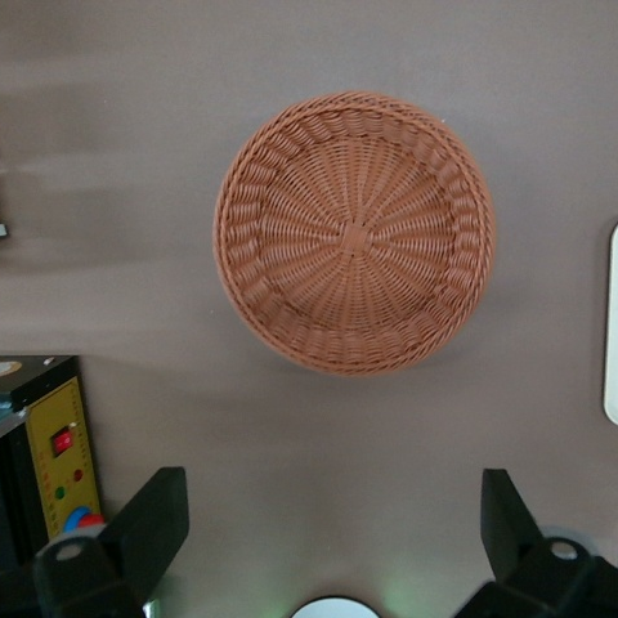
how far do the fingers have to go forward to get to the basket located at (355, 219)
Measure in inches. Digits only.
16.5
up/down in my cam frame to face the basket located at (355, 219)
up
